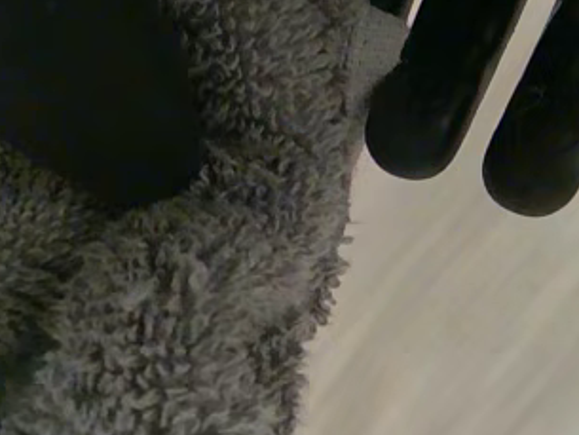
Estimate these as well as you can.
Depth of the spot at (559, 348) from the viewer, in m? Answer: Depth: 0.513 meters.
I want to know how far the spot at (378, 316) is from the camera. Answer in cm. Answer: It's roughly 57.2 centimeters from the lens.
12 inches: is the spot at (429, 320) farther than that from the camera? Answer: Yep
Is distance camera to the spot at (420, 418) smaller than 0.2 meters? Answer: Nope
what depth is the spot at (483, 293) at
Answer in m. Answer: Maybe 0.541 meters.
